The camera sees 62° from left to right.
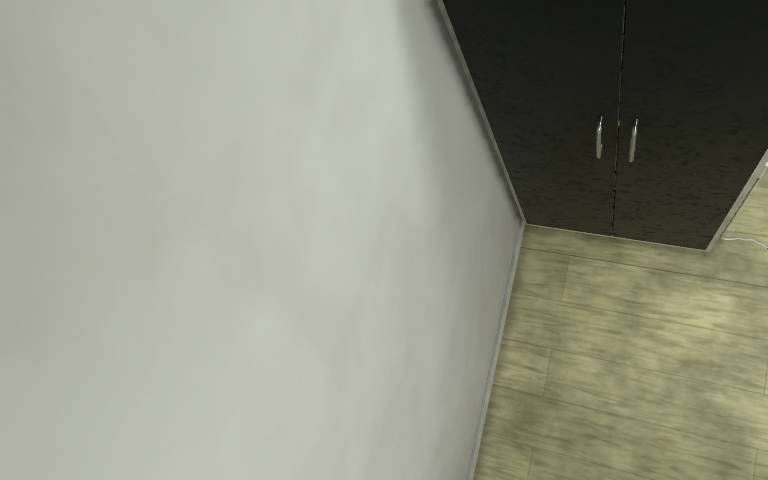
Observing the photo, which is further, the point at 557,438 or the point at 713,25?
the point at 557,438

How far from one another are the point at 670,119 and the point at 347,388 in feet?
2.902

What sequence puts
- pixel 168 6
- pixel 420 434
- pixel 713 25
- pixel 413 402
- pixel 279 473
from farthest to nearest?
pixel 420 434, pixel 413 402, pixel 713 25, pixel 279 473, pixel 168 6

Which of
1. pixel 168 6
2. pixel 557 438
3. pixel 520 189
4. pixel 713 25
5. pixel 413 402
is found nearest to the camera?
pixel 168 6

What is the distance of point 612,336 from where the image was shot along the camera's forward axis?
7.606ft

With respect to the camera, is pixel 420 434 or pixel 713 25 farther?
pixel 420 434

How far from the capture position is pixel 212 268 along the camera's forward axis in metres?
0.687

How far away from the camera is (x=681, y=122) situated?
136.5 cm

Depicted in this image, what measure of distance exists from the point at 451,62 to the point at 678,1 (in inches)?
18.80

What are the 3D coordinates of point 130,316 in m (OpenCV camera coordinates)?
(-0.231, 0.070, 0.583)

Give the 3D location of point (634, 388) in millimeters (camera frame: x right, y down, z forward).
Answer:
(880, 522, 2252)

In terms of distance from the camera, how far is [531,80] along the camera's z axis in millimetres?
1344

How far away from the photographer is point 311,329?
3.063 ft

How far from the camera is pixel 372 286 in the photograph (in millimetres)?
1132

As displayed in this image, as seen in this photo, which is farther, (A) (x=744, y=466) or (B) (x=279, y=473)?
(A) (x=744, y=466)

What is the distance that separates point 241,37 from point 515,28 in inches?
25.86

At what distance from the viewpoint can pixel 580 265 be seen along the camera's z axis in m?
2.418

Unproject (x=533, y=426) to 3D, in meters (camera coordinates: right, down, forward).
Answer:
(0.542, 0.676, 2.323)

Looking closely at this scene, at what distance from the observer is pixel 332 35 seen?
33.54 inches

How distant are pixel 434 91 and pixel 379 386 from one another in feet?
1.945

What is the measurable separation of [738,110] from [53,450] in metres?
1.289

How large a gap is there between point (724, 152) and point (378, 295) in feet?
2.903

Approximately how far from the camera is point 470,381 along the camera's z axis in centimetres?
207.4
